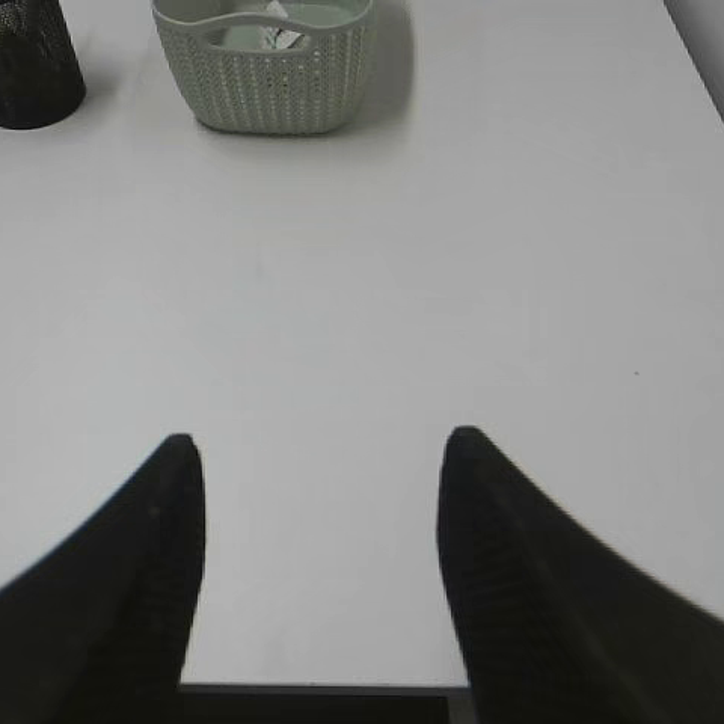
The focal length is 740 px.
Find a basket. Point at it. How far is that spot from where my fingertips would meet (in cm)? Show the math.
Where the fingertips would meet: at (325, 489), depth ≈ 12.1 cm
Basket: at (240, 86), depth ≈ 48.8 cm
Ahead = object depth - fingertip depth = 48.8 - 12.1 = 36.7 cm
Right of the fingertips ≈ -5.9 cm
Down from the fingertips ≈ -18.8 cm
Distance = √(ahead² + right² + down²) = √(36.7² + (-5.9)² + (-18.8)²) = 41.7 cm
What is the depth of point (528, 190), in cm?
48.5
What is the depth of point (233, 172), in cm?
50.5
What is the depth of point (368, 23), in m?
0.473
